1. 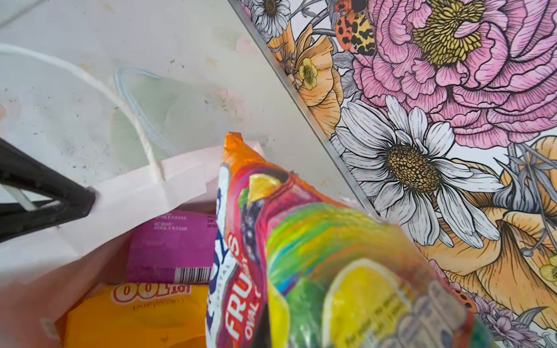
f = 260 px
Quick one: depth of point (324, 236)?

around 8.1 centimeters

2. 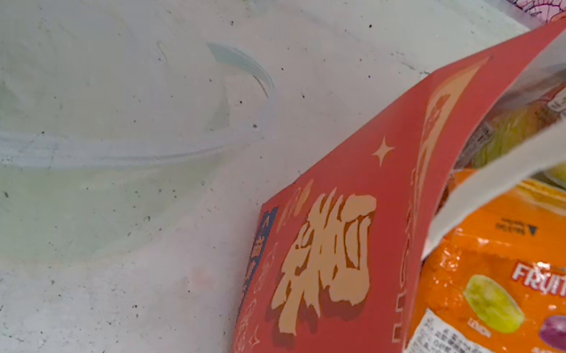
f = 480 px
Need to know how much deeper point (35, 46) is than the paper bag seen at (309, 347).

around 18.8 centimeters

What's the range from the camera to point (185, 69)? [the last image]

around 37.2 centimeters

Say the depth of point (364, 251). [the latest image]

around 13.8 centimeters

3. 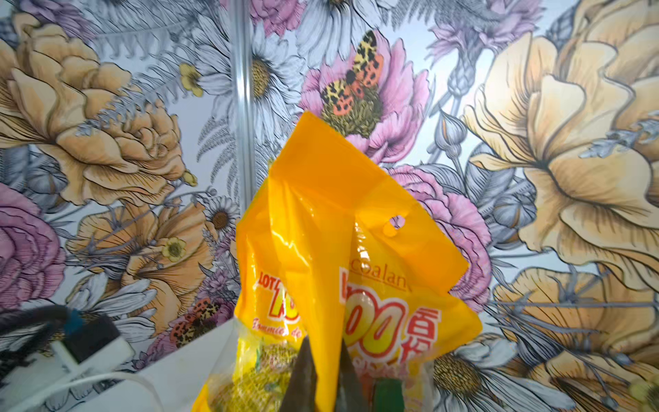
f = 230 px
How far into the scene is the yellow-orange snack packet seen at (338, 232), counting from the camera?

around 10.1 centimeters

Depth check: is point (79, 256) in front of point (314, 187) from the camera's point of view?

no

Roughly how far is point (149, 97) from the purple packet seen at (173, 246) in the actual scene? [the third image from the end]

around 29.4 centimeters

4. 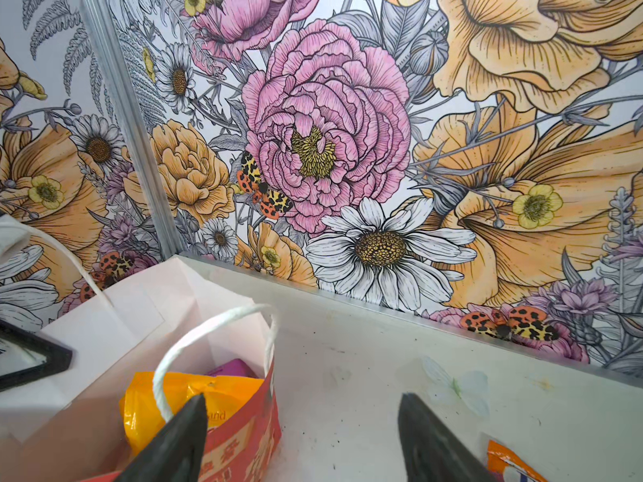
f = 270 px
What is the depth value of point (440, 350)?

around 51.3 centimeters

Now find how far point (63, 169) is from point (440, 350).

around 85.1 centimeters

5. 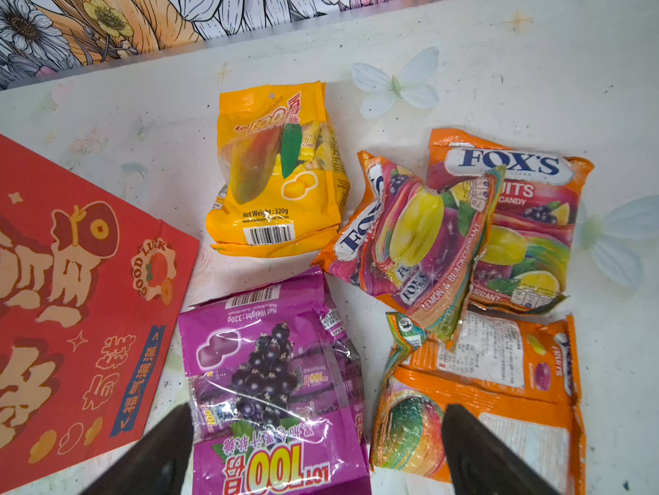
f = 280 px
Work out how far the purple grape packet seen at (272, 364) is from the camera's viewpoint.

around 21.5 centimeters

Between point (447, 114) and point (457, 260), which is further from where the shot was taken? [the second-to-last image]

point (457, 260)

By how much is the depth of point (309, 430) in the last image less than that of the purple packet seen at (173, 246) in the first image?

8.9 centimeters

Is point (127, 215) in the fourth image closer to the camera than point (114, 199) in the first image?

no

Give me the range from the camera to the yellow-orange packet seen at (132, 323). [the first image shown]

around 22.8 centimeters

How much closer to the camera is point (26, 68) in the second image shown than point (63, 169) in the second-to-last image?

21.7 centimeters

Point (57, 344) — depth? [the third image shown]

around 18.5 centimeters

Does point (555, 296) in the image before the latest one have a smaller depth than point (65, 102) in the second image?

no

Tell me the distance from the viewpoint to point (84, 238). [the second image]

around 31.7 centimeters

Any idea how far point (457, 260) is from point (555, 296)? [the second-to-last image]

around 15.9 centimeters

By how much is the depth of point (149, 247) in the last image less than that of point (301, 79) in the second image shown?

14.6 centimeters

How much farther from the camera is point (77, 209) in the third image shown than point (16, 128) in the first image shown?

9.0 centimeters

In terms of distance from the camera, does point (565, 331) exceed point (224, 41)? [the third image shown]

no

